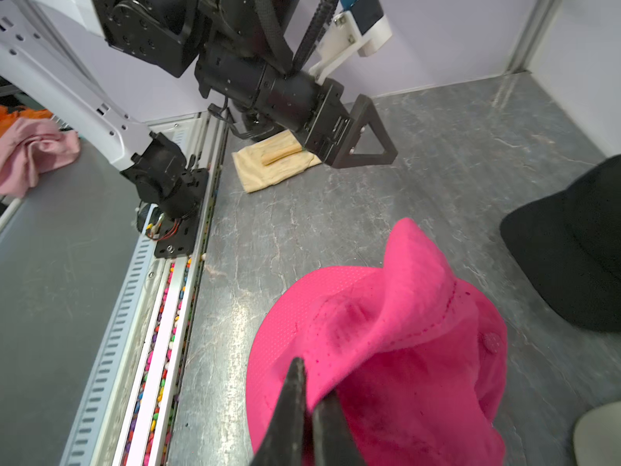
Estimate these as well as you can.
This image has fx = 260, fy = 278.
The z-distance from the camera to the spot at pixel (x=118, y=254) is 0.49 meters.
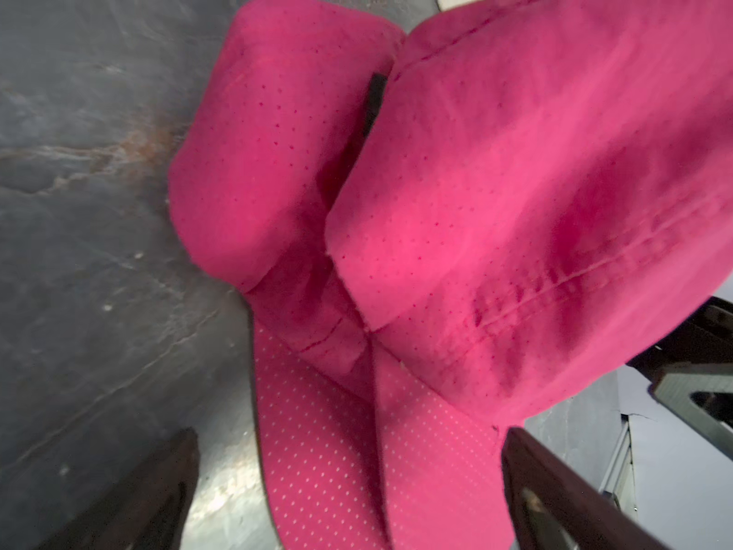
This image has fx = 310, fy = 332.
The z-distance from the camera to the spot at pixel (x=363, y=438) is 0.12 meters.
